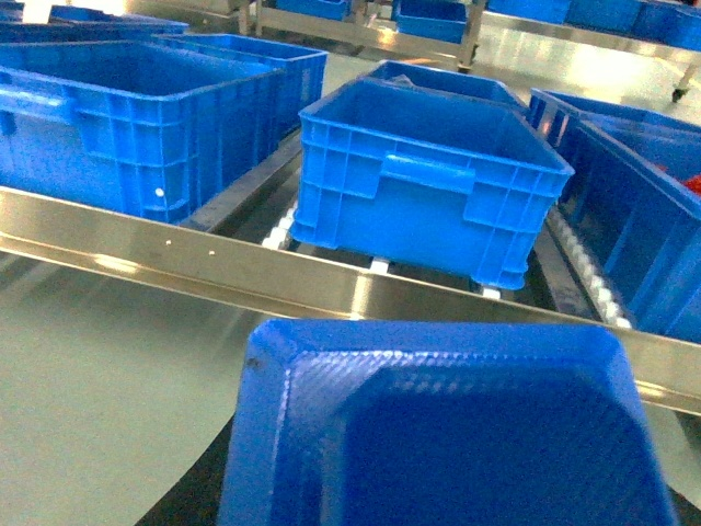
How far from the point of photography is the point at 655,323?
525 mm

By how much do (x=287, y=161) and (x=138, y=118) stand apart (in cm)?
34.2

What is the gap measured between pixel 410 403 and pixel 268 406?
0.023 metres

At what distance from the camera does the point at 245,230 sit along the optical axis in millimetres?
630

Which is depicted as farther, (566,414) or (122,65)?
(122,65)

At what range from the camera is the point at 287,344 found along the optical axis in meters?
0.073

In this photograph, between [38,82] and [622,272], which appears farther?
[622,272]

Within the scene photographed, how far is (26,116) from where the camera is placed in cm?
50.4

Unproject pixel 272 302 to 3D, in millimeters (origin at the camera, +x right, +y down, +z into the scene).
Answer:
(-114, 40, 562)

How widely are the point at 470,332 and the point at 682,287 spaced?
0.545 metres

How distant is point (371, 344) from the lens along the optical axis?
0.071 m

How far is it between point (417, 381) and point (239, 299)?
0.532 meters

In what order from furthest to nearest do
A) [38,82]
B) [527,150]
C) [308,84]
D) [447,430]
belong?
[308,84] → [527,150] → [38,82] → [447,430]

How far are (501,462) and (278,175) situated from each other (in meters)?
0.750

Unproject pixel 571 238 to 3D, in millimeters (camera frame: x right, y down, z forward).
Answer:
(374, -59, 774)

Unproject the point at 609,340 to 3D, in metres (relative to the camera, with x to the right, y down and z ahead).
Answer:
(0.042, 0.012, 0.072)

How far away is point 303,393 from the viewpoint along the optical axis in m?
0.066

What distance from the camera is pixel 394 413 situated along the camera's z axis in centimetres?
6.0

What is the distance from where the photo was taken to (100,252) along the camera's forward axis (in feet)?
1.853

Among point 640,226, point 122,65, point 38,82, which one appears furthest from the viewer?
point 122,65

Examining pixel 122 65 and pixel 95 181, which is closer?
pixel 95 181

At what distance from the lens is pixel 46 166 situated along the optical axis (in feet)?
1.760
